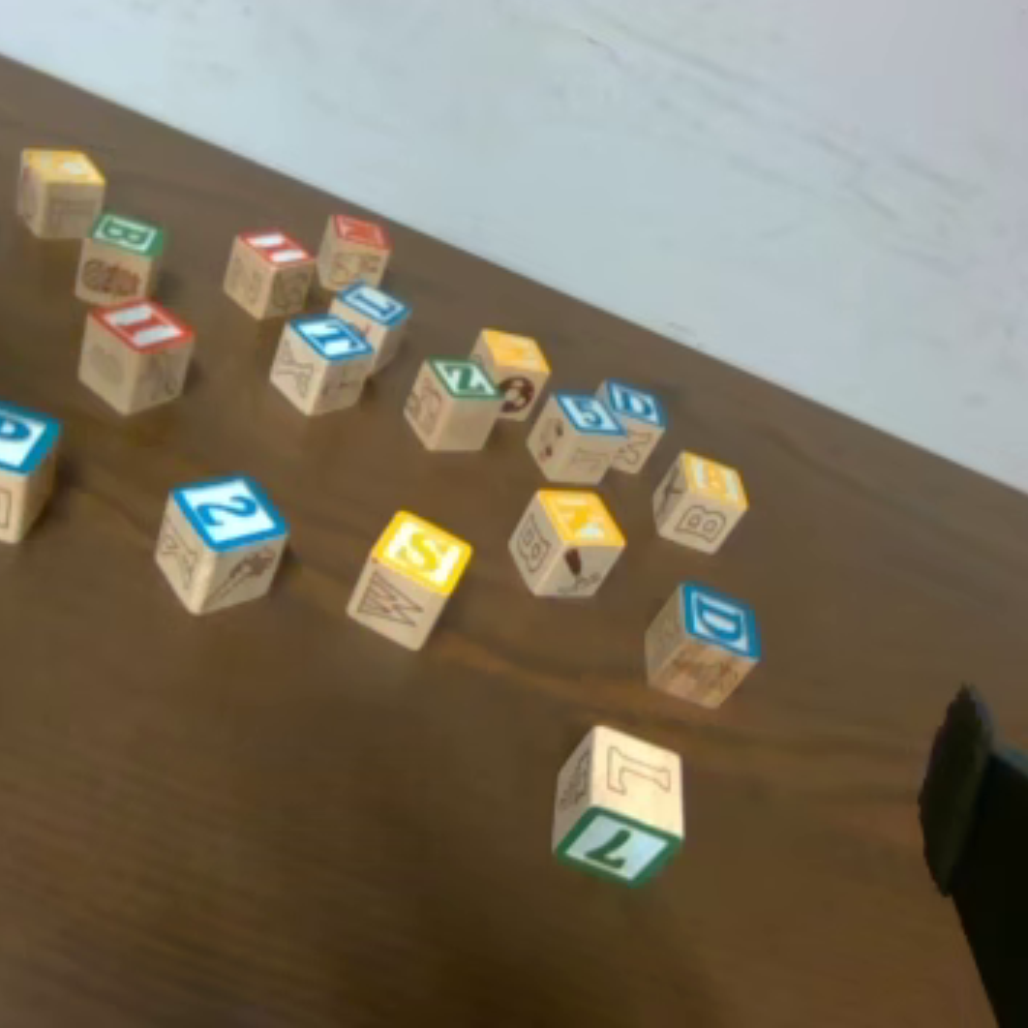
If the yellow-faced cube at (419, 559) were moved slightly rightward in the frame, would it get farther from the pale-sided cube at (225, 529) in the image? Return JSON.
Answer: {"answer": "yes"}
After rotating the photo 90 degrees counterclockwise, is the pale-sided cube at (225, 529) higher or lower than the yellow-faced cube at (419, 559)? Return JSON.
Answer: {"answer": "lower"}
